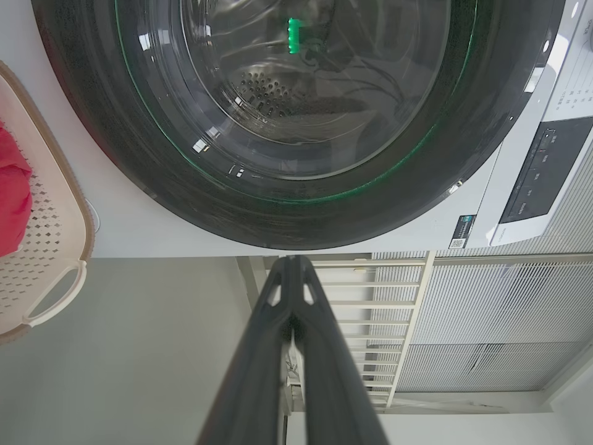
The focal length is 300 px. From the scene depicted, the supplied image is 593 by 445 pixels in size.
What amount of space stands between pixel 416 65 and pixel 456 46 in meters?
0.041

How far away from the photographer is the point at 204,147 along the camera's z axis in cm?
39.1

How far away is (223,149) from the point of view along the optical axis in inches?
15.67

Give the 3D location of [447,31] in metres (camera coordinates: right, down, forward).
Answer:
(0.147, -0.186, 0.291)

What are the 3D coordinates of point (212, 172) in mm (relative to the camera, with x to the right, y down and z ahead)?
(-111, -67, 399)

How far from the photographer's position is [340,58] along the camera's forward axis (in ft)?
1.137

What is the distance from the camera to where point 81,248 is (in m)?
0.428

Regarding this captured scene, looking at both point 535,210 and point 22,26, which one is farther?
point 535,210

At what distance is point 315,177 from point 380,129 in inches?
3.98

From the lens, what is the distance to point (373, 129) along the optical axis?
1.225 ft

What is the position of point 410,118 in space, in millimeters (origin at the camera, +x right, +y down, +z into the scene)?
(132, -120, 348)

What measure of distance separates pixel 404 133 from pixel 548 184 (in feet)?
0.846

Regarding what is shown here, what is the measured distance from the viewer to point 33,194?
393mm

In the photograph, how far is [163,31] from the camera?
325 mm

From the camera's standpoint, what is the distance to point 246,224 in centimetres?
41.1

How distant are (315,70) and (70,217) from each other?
0.390 metres

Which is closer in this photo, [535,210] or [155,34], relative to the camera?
[155,34]

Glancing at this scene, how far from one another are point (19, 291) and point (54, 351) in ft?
0.750

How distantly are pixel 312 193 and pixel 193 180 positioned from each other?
0.520ft

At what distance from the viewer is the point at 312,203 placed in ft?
1.344
